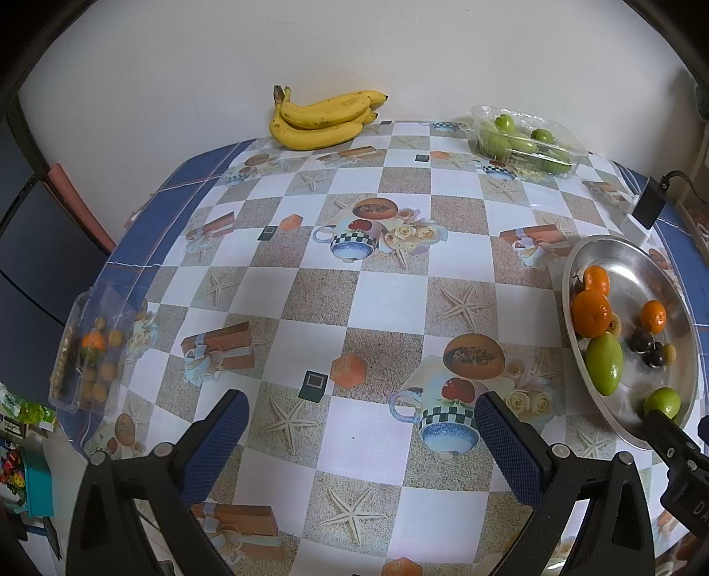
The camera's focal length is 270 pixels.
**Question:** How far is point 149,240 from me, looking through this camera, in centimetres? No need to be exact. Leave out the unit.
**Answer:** 38

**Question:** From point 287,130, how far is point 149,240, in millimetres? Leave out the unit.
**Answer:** 326

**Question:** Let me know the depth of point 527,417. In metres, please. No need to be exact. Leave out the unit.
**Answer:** 0.17

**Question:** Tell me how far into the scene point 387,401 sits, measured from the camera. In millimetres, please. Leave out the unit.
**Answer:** 203

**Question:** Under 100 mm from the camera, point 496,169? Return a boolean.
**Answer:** False

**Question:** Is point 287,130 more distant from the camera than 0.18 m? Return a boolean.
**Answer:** True

